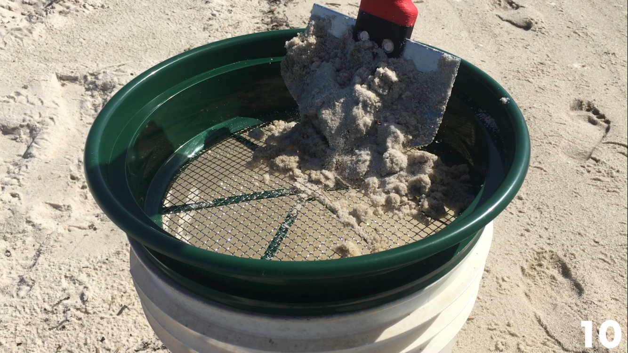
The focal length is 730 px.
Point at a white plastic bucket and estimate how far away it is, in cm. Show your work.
Position in the image: (314, 332)
Endpoints: (148, 320), (470, 310)
Apparent size = √((470 − 148)² + (320 − 310)²) = 322 px
True size ≈ 25.6 cm
Depth = focal length × true size ÷ apparent size = 730 × 25.6 ÷ 322 = 58.0 cm
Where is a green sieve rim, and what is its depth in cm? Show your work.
Position in the image: (285, 270)
Endpoints: (88, 176), (511, 198)
Apparent size = √((511 − 88)² + (198 − 176)²) = 424 px
True size ≈ 30.6 cm
Depth = focal length × true size ÷ apparent size = 730 × 30.6 ÷ 424 = 52.7 cm
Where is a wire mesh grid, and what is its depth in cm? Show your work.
Position in the image: (266, 209)
Endpoints: (168, 191), (439, 229)
Apparent size = √((439 − 168)² + (229 − 191)²) = 274 px
True size ≈ 25.9 cm
Depth = focal length × true size ÷ apparent size = 730 × 25.9 ÷ 274 = 69.0 cm
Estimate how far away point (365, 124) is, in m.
0.647
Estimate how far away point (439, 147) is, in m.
0.727
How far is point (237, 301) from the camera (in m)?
0.555
